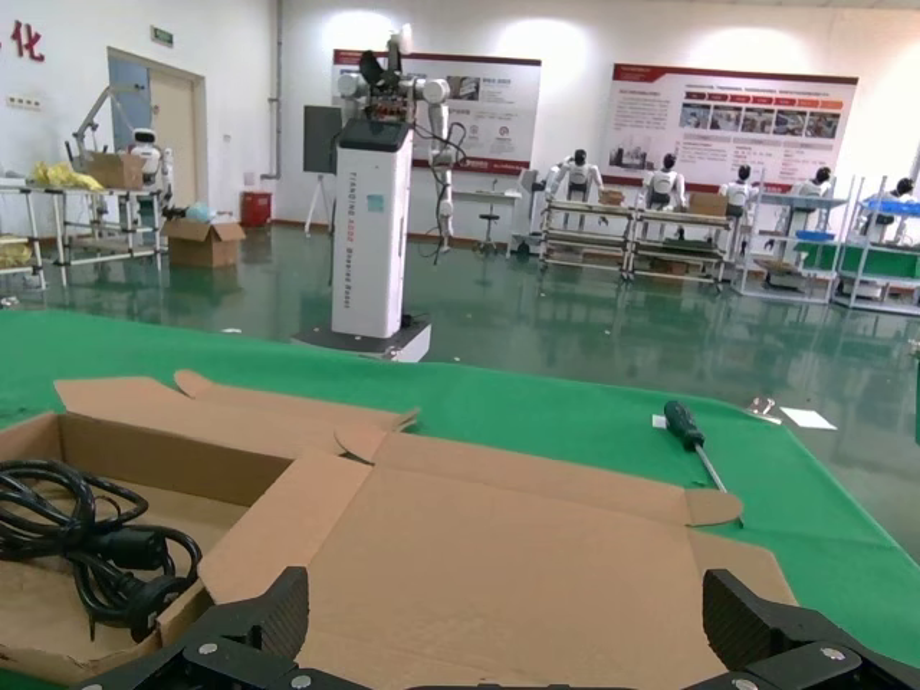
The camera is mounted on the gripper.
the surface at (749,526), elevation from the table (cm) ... 0
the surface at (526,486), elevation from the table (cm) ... 6
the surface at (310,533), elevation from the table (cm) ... 6
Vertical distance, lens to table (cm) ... 28
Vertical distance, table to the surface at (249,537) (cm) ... 7
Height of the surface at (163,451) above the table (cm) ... 4
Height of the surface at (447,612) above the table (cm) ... 5
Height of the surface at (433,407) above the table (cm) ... 0
